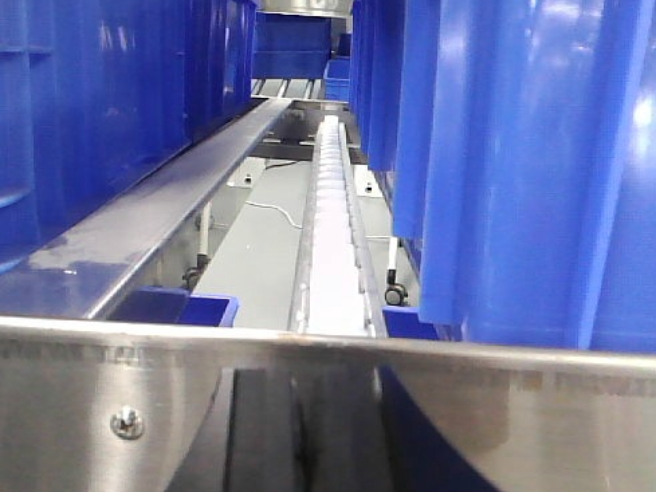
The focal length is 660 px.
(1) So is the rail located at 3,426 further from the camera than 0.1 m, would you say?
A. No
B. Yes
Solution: B.
